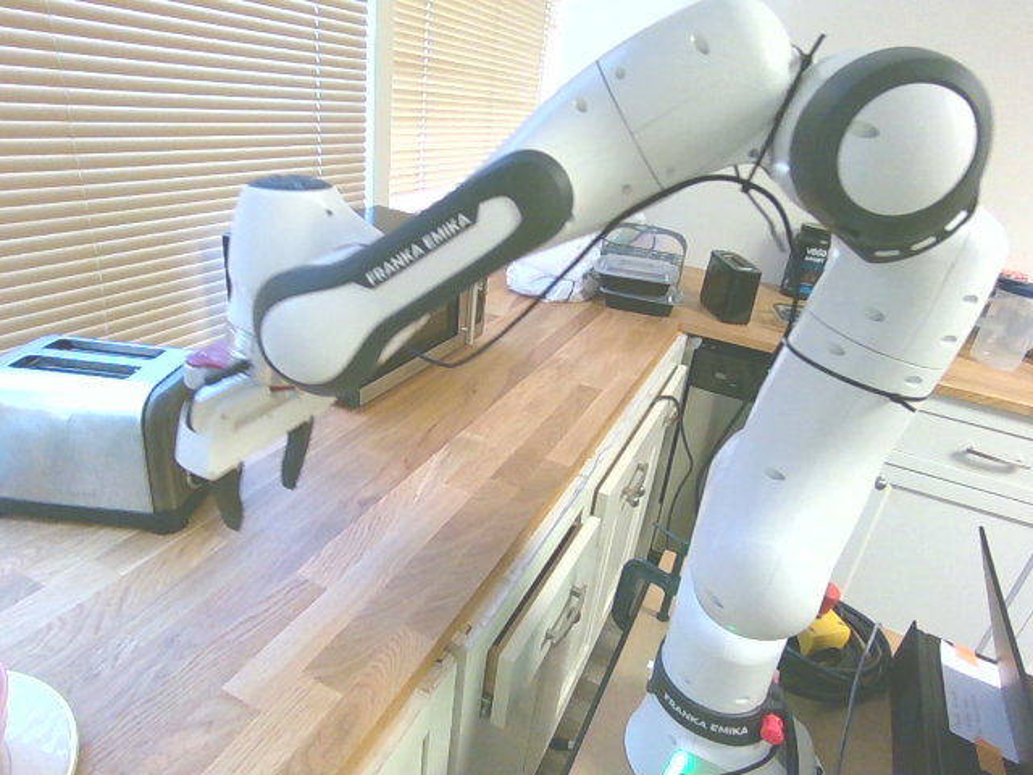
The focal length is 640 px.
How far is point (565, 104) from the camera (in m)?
0.430
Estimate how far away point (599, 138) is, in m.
0.421
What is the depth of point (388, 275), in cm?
43.4
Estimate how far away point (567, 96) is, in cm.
43.3
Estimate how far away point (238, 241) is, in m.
0.532
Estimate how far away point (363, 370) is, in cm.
46.2
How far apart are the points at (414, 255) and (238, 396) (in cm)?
23.5
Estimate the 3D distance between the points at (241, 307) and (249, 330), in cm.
2.1
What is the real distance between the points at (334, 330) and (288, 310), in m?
0.036
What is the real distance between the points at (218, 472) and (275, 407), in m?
0.081
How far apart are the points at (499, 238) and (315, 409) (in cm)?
35.0
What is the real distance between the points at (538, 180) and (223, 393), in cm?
33.1
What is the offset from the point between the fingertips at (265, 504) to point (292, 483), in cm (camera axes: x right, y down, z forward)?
1.9, -1.8, 3.0
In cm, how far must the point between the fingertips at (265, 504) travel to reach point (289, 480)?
4.1
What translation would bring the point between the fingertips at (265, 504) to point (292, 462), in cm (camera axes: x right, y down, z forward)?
2.3, -4.3, 1.8
